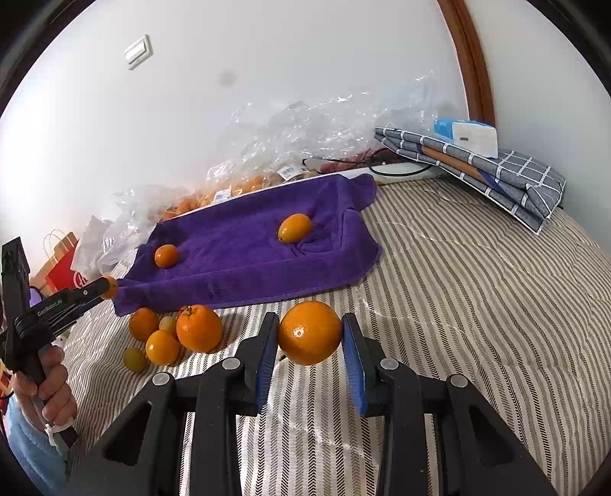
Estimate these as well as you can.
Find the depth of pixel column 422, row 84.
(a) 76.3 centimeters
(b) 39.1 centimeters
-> (b) 39.1 centimeters
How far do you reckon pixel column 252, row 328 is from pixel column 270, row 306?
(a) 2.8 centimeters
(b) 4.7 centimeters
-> (a) 2.8 centimeters
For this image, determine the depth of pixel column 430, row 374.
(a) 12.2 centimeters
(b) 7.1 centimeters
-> (a) 12.2 centimeters
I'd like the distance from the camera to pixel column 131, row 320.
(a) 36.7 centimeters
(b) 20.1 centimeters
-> (b) 20.1 centimeters
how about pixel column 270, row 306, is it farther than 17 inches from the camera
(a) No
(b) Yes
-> (a) No
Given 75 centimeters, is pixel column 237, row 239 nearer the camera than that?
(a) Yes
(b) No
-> (a) Yes
